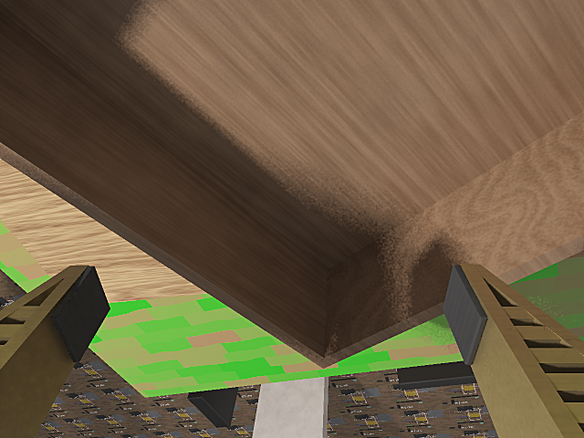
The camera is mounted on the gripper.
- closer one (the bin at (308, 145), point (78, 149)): point (78, 149)
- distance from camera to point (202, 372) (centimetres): 34.6
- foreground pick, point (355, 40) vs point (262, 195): point (355, 40)
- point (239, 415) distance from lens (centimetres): 228.3
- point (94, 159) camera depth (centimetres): 16.2
